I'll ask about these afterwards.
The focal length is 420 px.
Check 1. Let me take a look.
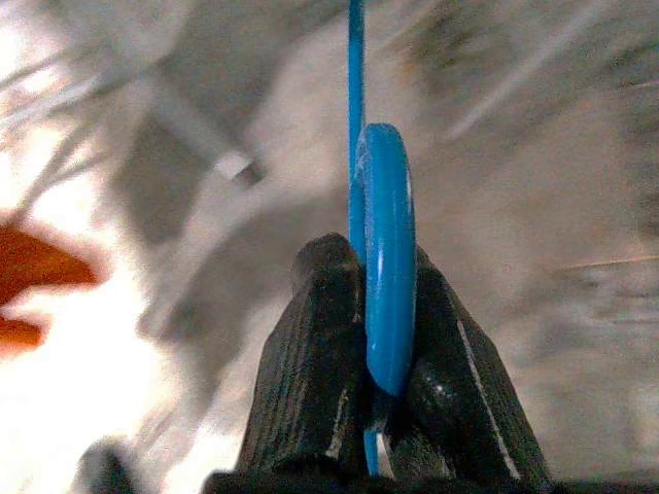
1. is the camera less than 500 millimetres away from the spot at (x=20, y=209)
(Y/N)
N.
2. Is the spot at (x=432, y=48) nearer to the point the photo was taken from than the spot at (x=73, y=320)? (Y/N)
N.
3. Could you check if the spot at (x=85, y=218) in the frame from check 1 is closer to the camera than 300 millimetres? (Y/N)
N.
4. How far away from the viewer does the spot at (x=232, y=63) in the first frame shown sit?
785 millimetres.
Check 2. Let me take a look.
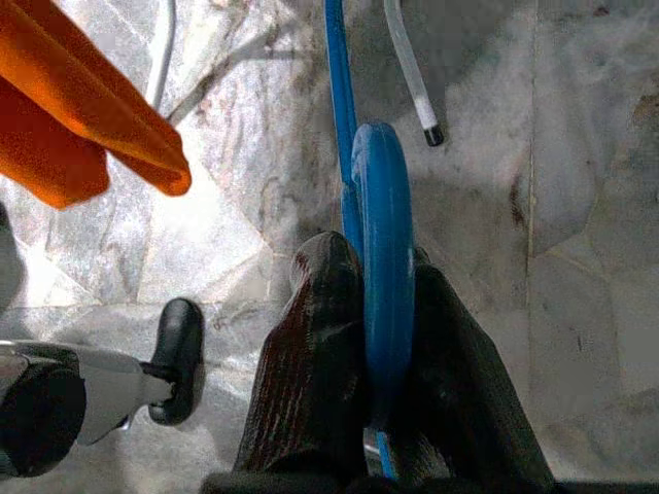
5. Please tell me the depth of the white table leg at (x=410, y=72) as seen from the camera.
630 millimetres.
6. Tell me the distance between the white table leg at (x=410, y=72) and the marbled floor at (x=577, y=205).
334 millimetres.
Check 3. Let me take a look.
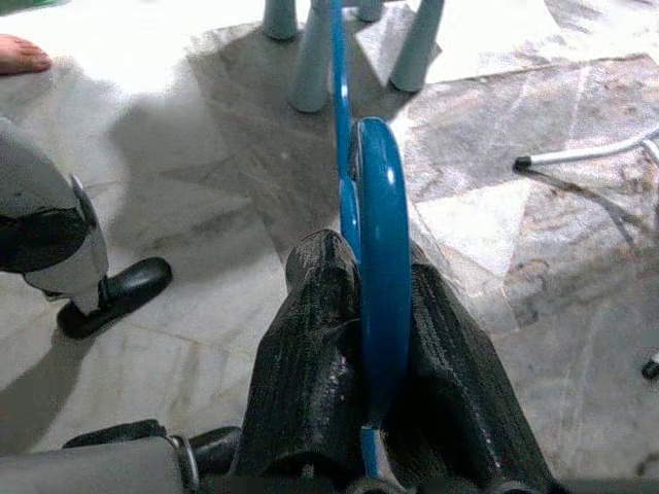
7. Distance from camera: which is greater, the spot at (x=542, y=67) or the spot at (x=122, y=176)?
The spot at (x=542, y=67).
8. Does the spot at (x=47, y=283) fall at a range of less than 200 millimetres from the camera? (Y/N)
N.
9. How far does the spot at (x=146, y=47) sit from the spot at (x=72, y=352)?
659 millimetres.
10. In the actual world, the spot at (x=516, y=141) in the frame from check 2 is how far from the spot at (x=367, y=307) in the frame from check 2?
704 millimetres.
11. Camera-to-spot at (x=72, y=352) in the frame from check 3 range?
664 millimetres.
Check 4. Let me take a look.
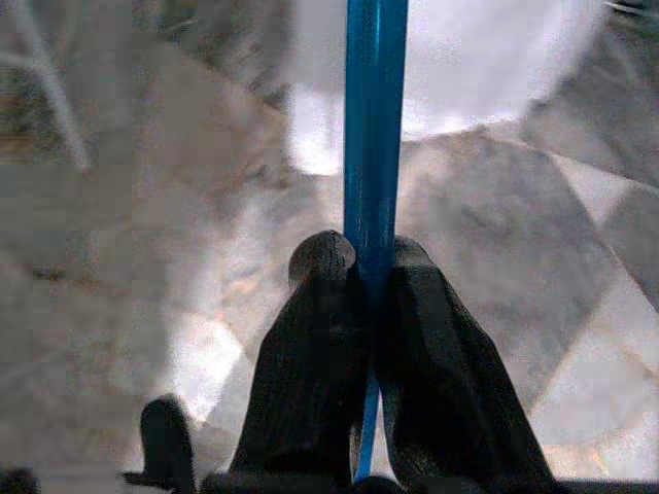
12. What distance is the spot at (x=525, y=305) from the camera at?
671 millimetres.
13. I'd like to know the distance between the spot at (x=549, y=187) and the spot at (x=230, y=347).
606 millimetres.
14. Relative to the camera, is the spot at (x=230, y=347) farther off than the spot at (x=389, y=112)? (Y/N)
Y.
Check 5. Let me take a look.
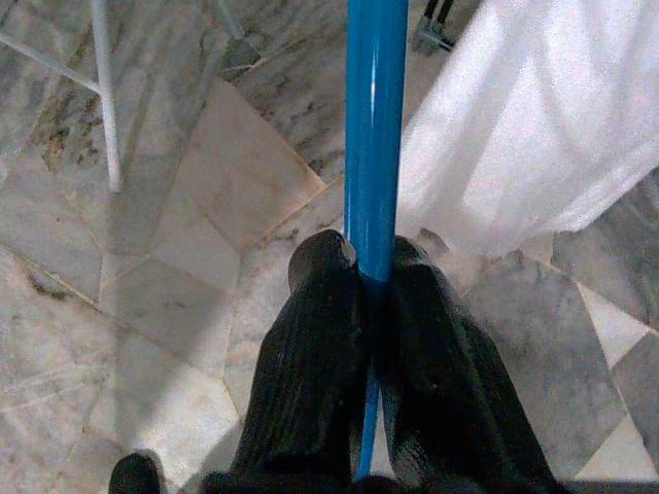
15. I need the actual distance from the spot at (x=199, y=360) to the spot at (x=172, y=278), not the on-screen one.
152 millimetres.
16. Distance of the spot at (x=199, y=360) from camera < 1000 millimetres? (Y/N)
Y.
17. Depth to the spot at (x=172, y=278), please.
733 millimetres.
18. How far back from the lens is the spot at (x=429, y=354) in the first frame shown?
61 millimetres.
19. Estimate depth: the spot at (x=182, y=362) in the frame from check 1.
653 millimetres.
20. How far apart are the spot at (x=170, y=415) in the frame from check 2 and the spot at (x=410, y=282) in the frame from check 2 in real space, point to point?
668 millimetres.
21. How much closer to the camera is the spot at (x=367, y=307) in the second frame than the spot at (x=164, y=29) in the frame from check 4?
827 millimetres.
